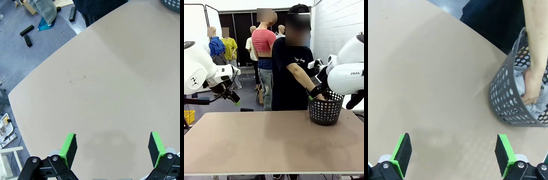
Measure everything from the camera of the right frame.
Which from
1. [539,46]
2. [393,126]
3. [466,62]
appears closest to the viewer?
[539,46]

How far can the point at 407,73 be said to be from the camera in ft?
1.509

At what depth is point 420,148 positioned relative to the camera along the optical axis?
0.400 metres

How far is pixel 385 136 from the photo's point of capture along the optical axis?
388 millimetres

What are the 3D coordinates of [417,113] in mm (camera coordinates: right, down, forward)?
(-120, 68, 429)

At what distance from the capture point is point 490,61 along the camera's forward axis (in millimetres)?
540

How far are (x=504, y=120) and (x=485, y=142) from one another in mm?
91

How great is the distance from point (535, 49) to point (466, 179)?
0.411 metres

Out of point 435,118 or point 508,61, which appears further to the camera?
point 435,118

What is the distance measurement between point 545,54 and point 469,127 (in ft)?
0.987

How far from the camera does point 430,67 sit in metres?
0.483

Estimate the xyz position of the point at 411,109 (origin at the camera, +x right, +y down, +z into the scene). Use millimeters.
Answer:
(-136, 56, 430)

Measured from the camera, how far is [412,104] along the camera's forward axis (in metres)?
0.434

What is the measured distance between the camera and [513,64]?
0.302 meters

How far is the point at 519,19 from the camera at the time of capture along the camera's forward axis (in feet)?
1.521

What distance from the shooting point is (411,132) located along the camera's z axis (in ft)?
1.342

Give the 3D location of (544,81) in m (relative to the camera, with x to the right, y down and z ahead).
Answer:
(0.296, -0.032, 0.460)

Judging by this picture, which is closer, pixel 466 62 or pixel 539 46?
pixel 539 46

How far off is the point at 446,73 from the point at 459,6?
1.652m

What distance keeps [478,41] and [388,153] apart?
0.495m

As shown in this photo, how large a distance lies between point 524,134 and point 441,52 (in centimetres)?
40.8

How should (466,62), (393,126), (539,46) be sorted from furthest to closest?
(466,62) > (393,126) > (539,46)
